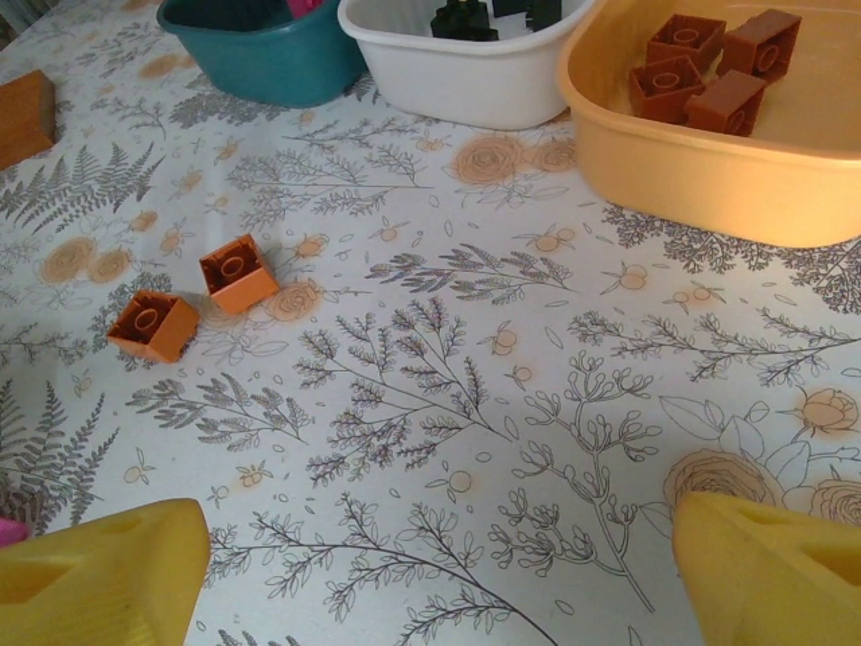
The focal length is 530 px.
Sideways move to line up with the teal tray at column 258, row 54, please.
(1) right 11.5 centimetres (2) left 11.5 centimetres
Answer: 2
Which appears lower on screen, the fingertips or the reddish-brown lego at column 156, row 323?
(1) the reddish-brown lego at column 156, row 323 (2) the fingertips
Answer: 2
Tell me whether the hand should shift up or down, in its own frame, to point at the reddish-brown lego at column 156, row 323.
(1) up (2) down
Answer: 2
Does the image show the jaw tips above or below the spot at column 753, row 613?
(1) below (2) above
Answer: 2
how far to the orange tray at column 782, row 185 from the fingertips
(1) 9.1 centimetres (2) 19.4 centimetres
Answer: 2
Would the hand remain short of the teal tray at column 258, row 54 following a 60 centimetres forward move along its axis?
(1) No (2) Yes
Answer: 1
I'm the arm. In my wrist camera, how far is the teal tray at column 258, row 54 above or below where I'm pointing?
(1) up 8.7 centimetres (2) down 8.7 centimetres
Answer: 1
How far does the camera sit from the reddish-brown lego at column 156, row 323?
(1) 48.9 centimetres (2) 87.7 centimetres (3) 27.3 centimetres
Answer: 3
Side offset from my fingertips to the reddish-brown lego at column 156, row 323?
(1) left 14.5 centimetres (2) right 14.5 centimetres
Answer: 1
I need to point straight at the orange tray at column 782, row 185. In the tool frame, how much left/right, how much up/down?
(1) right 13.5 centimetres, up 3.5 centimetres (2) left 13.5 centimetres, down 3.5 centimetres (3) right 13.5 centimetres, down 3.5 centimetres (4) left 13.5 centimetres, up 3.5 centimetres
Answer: 1
